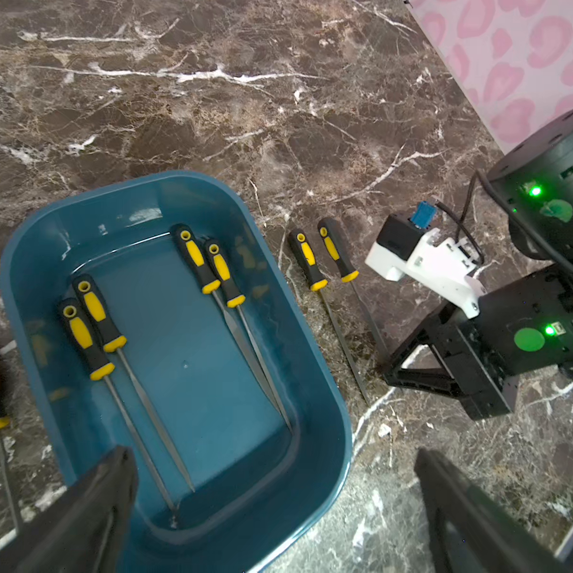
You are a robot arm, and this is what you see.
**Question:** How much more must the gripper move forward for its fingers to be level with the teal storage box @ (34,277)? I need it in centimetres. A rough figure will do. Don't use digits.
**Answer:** Thirteen centimetres.

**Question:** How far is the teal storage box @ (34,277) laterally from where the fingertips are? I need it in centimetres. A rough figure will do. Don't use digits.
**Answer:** Left: sixteen centimetres.

